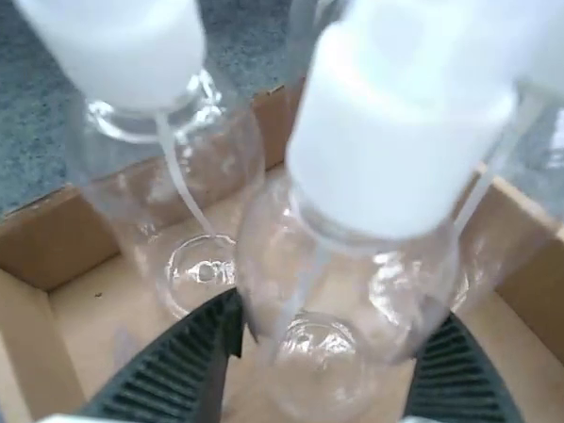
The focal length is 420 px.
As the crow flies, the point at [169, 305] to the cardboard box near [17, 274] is 5.1 cm.
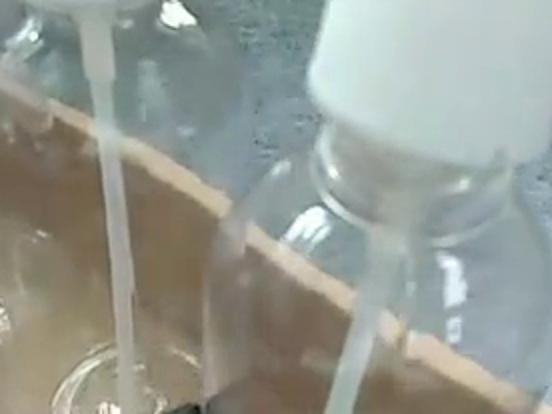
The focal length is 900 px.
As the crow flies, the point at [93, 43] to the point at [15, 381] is 9.4 cm.
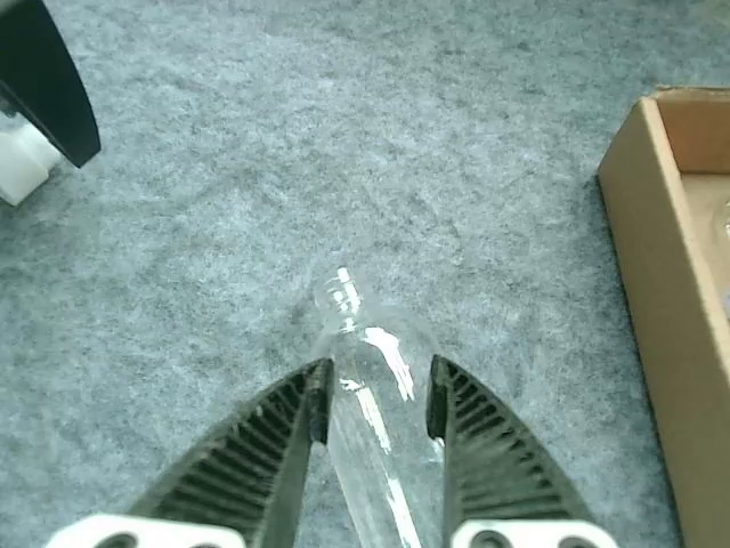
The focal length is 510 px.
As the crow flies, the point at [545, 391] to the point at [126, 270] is 15.4 cm.
